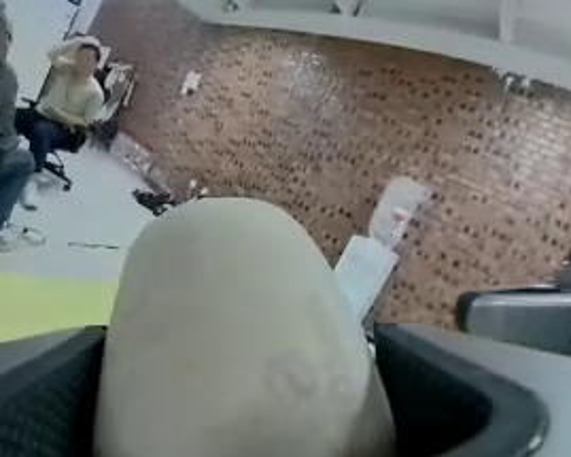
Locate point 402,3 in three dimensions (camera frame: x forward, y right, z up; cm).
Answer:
(250.3, 115.7, 204.1)

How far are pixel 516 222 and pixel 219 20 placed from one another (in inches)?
159.46

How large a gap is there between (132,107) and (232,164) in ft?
8.243

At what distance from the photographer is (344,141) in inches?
107.06

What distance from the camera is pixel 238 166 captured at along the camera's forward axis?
129.17 inches

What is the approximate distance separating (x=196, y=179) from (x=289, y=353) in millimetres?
3677

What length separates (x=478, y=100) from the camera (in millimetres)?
2177

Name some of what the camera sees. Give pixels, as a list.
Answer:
- glasses case [238, 430]

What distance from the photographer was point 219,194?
337.0 centimetres

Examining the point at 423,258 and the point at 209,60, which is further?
the point at 209,60

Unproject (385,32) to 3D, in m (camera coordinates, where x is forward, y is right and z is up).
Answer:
(2.554, 0.954, 1.730)

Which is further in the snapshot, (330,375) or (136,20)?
(136,20)

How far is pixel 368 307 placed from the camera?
2.378m

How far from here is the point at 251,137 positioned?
3.242 m

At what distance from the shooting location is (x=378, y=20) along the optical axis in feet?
8.475

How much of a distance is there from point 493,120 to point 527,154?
0.348 meters

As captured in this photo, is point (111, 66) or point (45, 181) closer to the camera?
point (45, 181)

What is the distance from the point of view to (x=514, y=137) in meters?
2.044
